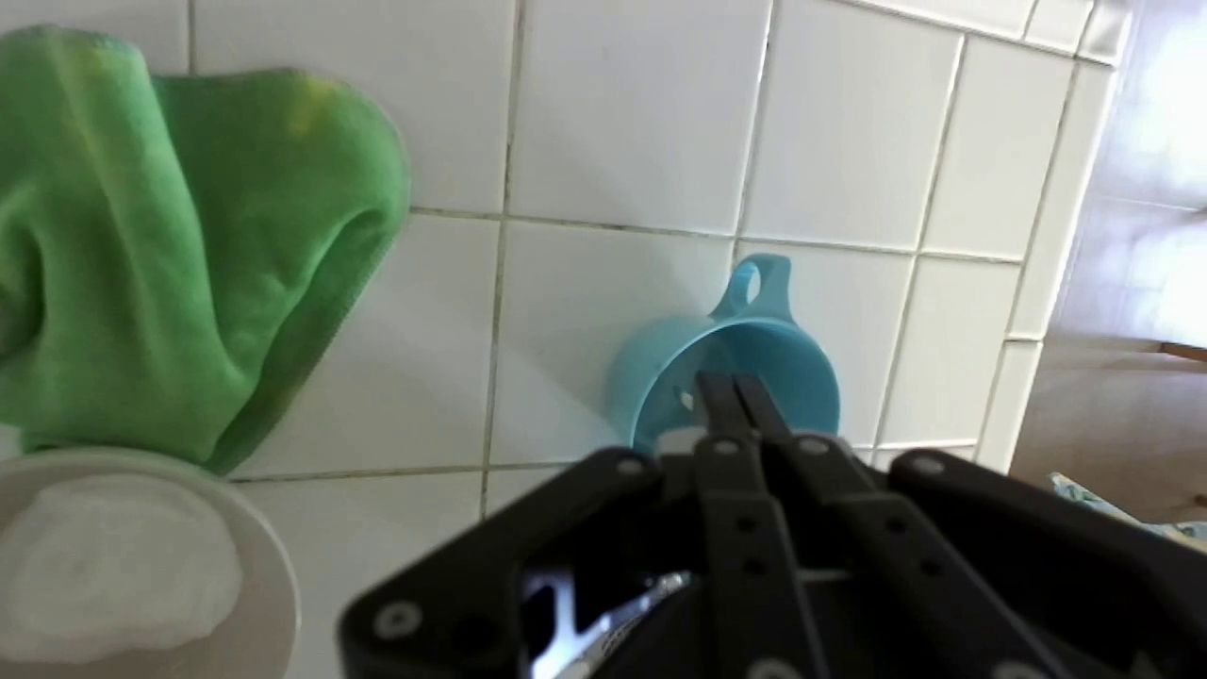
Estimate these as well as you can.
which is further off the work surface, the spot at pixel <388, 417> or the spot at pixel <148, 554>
spot at pixel <148, 554>
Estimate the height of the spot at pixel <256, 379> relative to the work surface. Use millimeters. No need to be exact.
18
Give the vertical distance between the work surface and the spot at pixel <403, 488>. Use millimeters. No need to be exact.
0
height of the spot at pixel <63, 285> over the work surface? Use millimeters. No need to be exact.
23
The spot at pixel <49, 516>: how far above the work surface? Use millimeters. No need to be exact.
19
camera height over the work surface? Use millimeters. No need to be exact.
284
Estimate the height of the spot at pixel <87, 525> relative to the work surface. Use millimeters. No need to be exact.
18
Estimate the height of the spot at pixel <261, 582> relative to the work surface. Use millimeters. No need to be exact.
28
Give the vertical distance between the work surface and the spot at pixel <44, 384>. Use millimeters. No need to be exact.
19
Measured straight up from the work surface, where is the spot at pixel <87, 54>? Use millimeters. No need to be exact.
24
